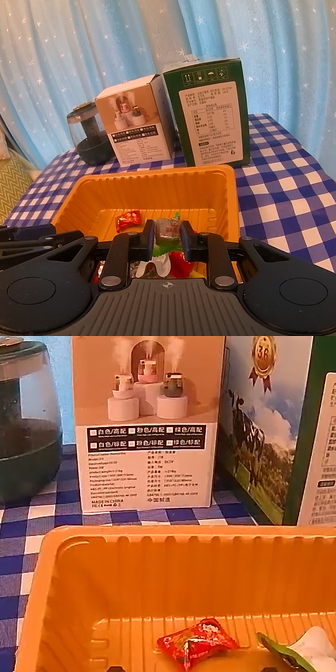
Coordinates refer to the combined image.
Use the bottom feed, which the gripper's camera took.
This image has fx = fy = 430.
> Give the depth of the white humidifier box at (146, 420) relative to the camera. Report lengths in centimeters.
39.0 centimeters.
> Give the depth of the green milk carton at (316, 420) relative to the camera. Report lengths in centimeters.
32.5 centimeters.
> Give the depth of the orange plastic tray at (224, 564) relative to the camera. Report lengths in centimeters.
29.1 centimeters.
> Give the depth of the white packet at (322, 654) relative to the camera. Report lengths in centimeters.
24.5 centimeters.
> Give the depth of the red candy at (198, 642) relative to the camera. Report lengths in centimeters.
26.7 centimeters.
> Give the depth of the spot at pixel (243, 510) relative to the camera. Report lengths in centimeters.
44.1 centimeters.
